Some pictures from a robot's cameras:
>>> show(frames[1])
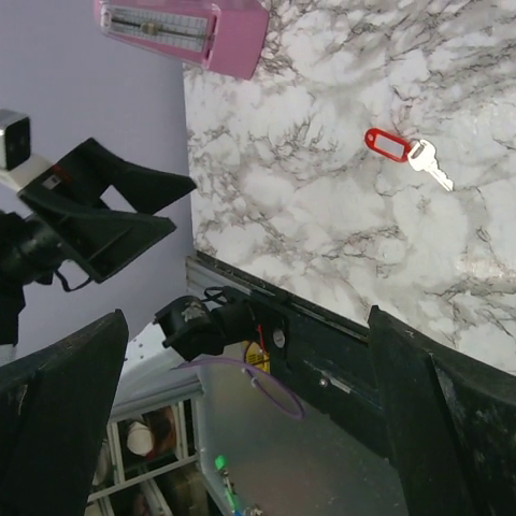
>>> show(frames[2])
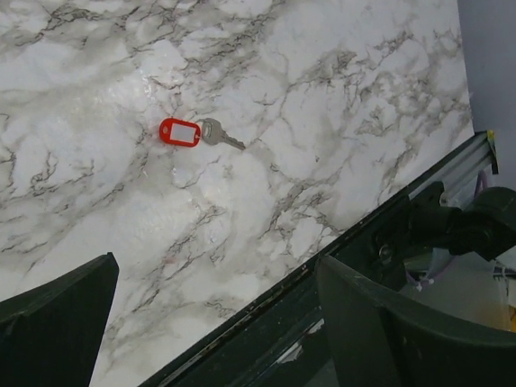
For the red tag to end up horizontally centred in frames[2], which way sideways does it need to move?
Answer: right
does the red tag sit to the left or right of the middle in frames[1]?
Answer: right
